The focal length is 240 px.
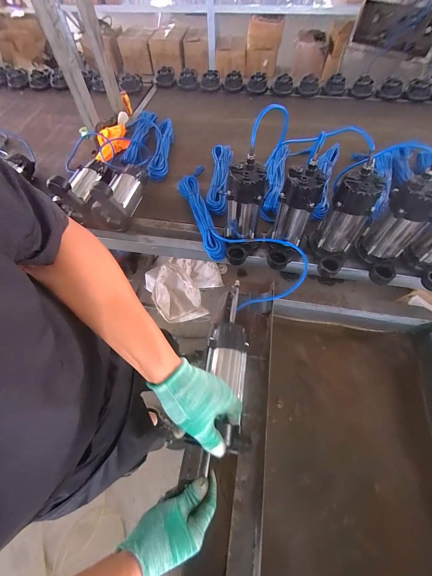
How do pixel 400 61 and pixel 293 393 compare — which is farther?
pixel 400 61

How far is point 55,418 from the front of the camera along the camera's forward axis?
0.229 metres

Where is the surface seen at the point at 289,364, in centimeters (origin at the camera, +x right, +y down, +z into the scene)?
(20.8, 21.8, 66.8)

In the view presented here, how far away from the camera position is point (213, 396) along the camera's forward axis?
303mm

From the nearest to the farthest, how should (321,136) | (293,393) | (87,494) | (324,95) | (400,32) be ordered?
(87,494), (321,136), (293,393), (324,95), (400,32)

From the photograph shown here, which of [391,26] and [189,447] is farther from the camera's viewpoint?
[391,26]

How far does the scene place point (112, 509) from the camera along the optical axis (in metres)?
0.992

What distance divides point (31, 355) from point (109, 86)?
1312 mm

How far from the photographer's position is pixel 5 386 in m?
0.179

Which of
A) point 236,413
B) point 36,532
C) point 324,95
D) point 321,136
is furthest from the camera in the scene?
point 324,95

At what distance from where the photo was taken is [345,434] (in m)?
0.664

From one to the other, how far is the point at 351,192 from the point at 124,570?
2.432ft

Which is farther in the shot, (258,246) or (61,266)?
(258,246)

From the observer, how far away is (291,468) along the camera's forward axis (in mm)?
562

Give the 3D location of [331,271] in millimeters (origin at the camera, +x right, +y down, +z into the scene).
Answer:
(312, -44, 636)

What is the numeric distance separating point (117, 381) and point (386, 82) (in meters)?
1.623

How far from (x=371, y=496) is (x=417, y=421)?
222 mm

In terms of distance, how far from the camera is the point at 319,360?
2.215ft

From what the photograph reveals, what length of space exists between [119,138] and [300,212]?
0.791m

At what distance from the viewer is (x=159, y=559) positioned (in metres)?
0.307

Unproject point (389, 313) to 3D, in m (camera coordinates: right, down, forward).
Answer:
(0.454, 0.066, 0.614)

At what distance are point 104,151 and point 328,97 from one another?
3.588ft

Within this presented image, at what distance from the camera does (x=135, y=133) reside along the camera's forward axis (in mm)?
1012
